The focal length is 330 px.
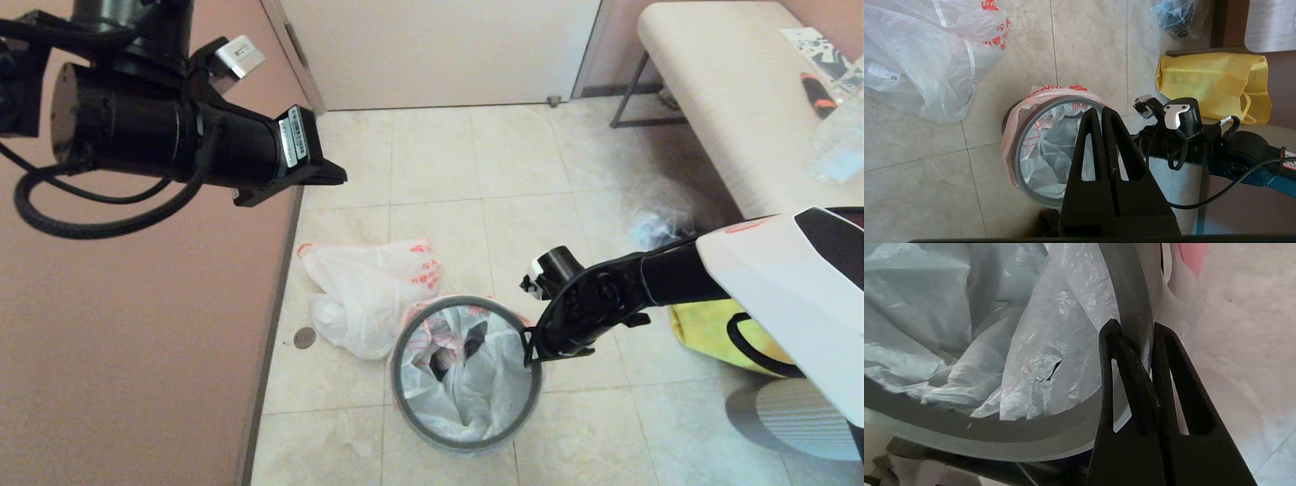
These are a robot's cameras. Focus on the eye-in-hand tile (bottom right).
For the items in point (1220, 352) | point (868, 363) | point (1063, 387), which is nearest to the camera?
point (1063, 387)

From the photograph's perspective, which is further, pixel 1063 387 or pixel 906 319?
pixel 906 319

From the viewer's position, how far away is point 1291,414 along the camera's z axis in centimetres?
52.6

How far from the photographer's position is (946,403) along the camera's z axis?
9.07 inches

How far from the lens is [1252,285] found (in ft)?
1.24

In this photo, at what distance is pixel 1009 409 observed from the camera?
0.666ft

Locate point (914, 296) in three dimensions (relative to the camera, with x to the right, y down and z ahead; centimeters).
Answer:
(-10.7, -4.4, 22.7)

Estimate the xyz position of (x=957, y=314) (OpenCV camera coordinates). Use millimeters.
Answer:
(-83, -34, 235)

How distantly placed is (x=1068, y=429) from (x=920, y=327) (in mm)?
129

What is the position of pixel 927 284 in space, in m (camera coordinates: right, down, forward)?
(-0.099, -0.053, 0.227)

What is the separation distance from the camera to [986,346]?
227 millimetres

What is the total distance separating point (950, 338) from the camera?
0.773 feet

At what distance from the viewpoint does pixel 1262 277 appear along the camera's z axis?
1.204 ft

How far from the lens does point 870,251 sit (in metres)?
0.21

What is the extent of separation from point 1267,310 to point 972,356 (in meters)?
0.36

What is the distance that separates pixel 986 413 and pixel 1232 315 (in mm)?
346

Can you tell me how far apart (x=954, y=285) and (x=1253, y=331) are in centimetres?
37.9

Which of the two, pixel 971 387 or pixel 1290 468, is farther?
pixel 1290 468

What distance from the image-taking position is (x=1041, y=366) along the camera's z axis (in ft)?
0.60

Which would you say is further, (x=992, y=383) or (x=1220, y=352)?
(x=1220, y=352)

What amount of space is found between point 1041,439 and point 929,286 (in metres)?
0.13

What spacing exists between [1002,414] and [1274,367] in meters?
0.42

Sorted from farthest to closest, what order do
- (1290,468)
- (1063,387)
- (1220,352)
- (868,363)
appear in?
1. (1290,468)
2. (1220,352)
3. (868,363)
4. (1063,387)
